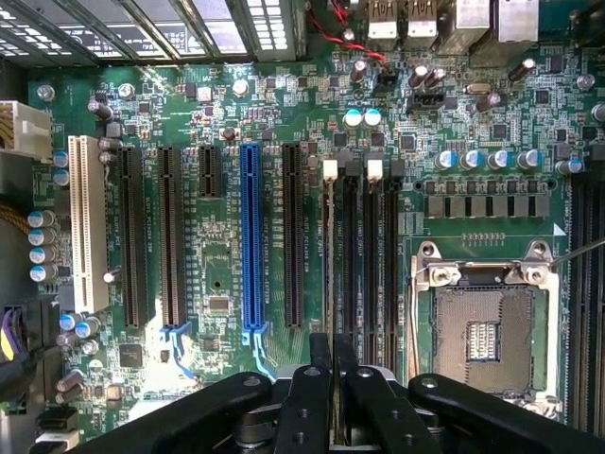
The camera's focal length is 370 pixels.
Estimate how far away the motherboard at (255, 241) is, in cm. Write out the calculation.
True span ≈ 26.7 cm
Opposite edges: (42, 250), (569, 229)
Apparent span = sqrt((569 - 42)^2 + (250 - 229)^2) = 527 px
Depth = focal length * true span / apparent span = 370 * 26.7 / 527 = 18.7 cm
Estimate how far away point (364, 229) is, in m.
0.19
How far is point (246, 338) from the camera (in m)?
0.18
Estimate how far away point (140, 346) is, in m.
0.19
